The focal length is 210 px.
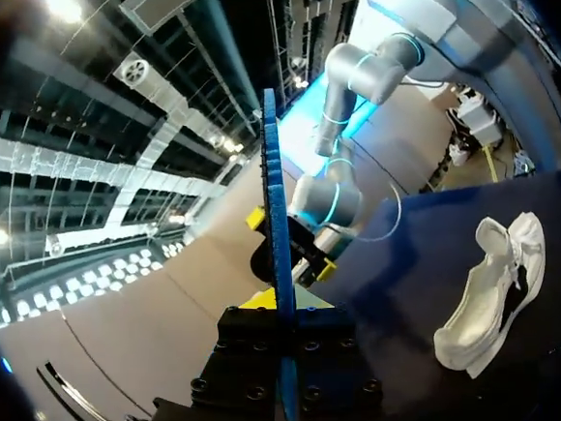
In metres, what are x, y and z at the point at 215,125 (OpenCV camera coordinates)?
(-2.038, -2.615, 5.717)

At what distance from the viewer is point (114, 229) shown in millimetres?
4812

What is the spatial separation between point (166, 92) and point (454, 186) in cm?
557.7

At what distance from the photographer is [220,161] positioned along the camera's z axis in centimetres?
701.1

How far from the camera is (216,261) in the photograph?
8.806 feet

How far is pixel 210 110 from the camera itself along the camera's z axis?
5645 mm

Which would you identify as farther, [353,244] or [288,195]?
[288,195]

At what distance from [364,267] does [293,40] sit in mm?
7054

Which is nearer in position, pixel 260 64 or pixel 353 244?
pixel 353 244

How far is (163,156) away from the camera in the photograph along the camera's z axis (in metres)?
5.34

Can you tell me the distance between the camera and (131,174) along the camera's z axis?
4.27m

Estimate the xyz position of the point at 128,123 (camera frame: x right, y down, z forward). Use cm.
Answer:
(-389.4, -217.2, 376.8)

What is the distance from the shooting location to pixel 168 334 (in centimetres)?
151.4

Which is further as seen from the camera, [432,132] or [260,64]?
[260,64]

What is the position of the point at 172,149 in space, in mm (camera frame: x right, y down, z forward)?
(-3305, -1837, 5431)

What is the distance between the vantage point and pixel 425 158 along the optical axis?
80.85 inches

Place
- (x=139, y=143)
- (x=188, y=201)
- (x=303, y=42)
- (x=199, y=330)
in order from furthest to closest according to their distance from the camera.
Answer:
(x=188, y=201)
(x=303, y=42)
(x=139, y=143)
(x=199, y=330)

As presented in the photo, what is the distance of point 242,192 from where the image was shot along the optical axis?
2.58m

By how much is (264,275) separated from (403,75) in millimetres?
565

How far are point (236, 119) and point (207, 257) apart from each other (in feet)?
17.99

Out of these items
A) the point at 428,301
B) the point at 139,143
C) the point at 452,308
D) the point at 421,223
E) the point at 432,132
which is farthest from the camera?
the point at 139,143

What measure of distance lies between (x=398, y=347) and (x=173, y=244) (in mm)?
7978

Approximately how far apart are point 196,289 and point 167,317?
0.62 m
